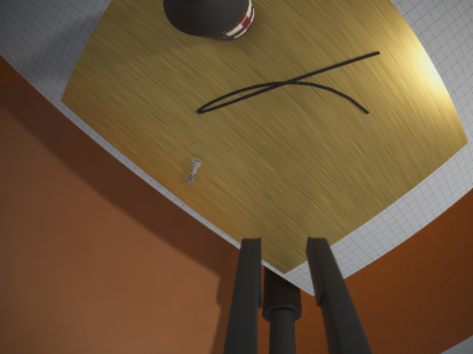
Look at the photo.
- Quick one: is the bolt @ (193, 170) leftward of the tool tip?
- Yes.
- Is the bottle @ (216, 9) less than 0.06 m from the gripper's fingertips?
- No.
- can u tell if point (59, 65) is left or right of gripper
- Pretty sure it's left.
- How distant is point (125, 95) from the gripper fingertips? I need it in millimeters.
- Estimated at 307 mm.
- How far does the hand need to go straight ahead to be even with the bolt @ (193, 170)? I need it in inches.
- That'd be 9.1 in.
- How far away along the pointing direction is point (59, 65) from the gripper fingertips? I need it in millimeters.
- Approximately 245 mm.
